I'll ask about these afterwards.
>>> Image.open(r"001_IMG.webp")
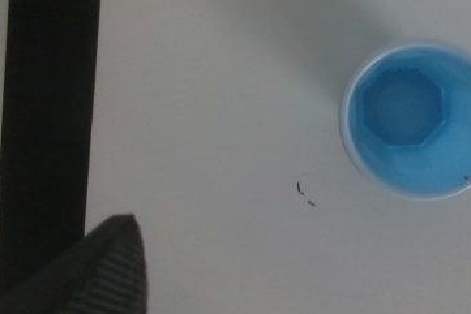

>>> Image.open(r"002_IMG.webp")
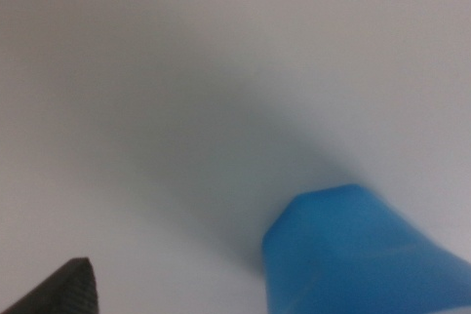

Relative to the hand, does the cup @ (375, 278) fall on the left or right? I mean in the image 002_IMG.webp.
right
